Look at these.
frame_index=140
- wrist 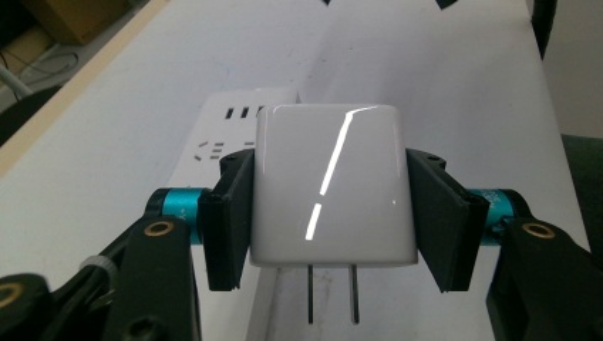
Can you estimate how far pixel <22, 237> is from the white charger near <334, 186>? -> 0.306 m.
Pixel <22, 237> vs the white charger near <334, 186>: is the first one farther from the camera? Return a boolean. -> True
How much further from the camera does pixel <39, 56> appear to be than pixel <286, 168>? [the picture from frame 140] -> 2.159 m.
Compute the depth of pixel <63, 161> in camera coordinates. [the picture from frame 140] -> 0.319 m.
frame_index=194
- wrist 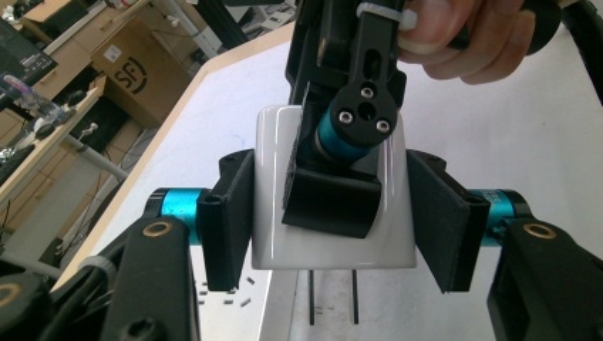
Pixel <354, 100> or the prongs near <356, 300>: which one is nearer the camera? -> Pixel <354, 100>.
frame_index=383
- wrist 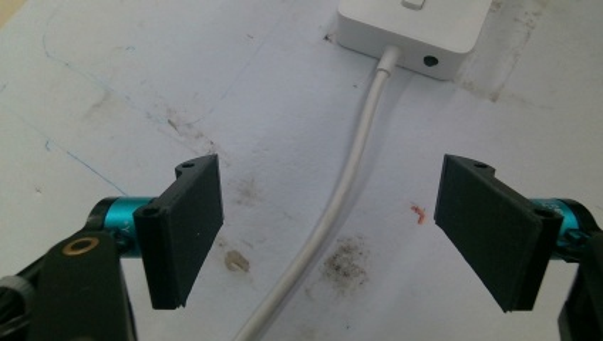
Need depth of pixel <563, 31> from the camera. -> 0.203 m.
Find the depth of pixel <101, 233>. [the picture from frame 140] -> 0.246 m.
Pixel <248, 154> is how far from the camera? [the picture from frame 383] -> 0.197 m.
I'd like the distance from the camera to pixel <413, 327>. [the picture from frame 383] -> 0.158 m.
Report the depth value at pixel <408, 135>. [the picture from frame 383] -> 0.190 m.
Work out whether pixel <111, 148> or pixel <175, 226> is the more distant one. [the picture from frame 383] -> Pixel <111, 148>.
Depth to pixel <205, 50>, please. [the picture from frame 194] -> 2.716 m.
